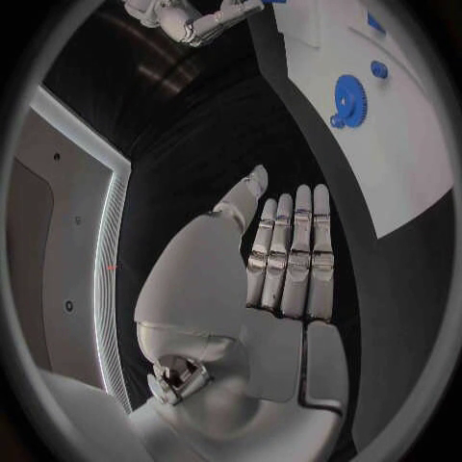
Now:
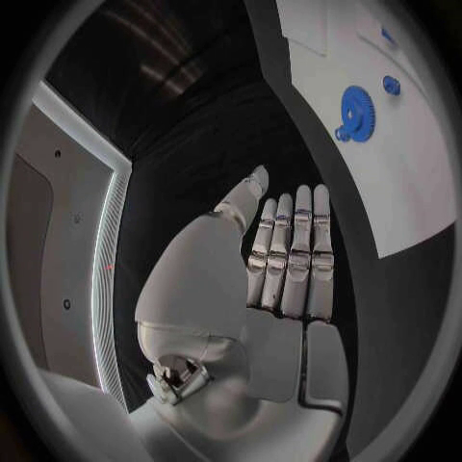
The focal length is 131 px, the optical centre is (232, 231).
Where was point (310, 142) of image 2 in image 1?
[307, 134]
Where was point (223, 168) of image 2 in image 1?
[222, 165]
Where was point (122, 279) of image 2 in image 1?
[124, 279]
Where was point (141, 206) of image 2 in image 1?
[140, 206]
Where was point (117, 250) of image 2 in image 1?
[118, 251]
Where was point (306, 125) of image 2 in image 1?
[303, 117]
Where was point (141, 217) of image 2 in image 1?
[141, 216]
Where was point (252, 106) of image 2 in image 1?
[250, 102]
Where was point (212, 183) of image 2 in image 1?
[211, 180]
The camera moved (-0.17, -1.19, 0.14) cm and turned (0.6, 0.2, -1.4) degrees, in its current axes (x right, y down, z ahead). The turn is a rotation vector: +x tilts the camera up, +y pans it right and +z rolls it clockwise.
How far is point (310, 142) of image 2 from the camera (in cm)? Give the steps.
Same point in image 1: (307, 134)
Lens distortion: too large to triangulate
Estimated depth ≈ 28.7 cm
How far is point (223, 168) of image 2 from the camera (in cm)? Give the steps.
Same point in image 1: (222, 165)
Lens distortion: too large to triangulate
Estimated depth ≈ 79.2 cm
